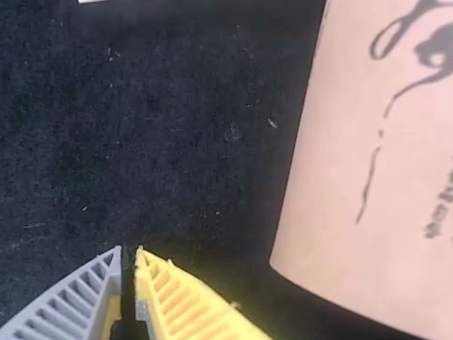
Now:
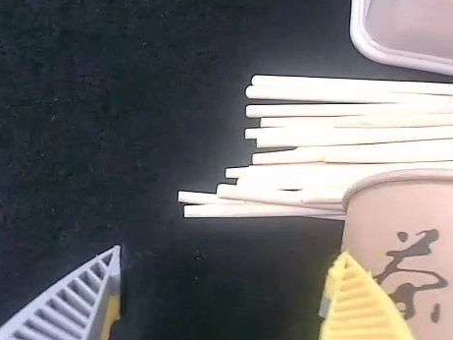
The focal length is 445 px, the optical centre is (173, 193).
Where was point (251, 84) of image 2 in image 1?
out of view
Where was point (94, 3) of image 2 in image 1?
out of view
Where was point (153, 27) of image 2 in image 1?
out of view
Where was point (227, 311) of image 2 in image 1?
[154, 113]
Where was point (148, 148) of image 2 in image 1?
out of view
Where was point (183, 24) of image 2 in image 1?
out of view
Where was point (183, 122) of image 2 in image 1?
out of view
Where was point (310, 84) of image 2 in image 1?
out of view
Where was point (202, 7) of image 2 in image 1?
out of view
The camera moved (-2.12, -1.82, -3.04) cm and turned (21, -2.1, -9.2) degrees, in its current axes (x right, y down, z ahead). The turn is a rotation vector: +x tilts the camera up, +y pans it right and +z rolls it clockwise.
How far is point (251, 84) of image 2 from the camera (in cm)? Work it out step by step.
In image 1: out of view, so can't triangulate
Depth ≈ 20.8 cm
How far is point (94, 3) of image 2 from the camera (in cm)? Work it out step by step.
In image 1: out of view, so can't triangulate
Depth ≈ 22.5 cm
